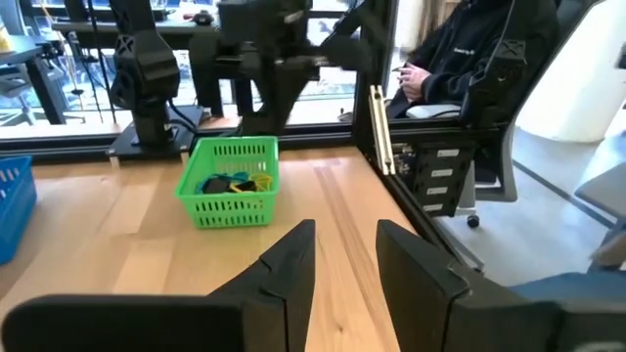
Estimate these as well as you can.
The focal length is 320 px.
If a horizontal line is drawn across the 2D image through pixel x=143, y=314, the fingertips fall above it.
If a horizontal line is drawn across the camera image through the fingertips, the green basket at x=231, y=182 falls above it.
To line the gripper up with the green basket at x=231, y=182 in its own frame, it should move 121 millimeters to the left and 89 millimeters down.
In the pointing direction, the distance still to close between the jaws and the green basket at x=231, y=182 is 287 millimeters.
